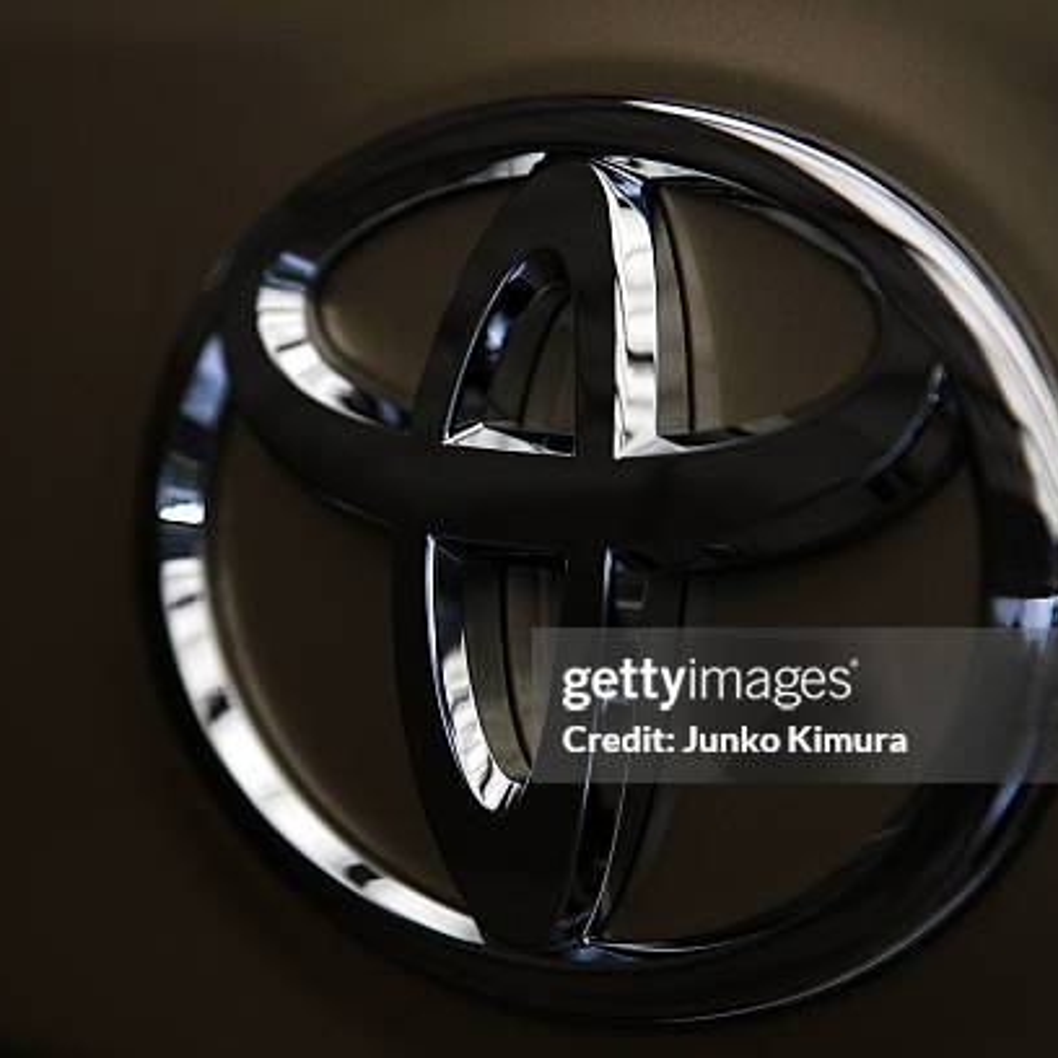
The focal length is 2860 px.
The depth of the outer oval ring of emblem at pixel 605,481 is 31.7 cm.
